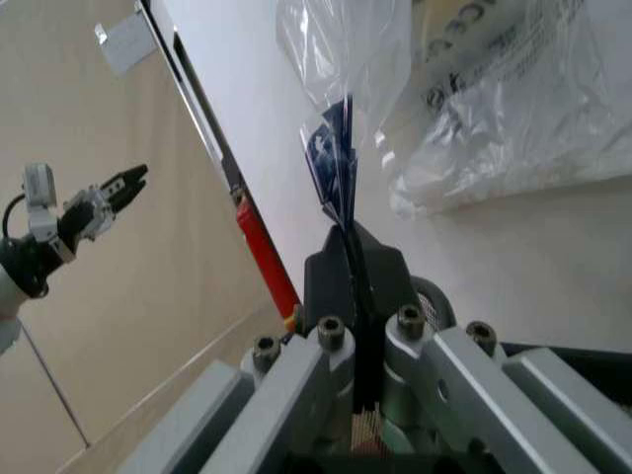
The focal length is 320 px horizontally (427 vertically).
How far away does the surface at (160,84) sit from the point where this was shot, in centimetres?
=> It's 209.8 cm away.
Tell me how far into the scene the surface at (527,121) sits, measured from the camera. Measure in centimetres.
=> Approximately 33.4 cm.
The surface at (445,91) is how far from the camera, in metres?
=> I'd estimate 0.385 m.
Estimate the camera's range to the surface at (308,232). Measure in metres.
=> I'd say 0.834 m.
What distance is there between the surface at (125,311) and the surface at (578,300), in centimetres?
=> Looks like 224.8 cm.
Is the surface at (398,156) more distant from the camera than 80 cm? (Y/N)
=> N.
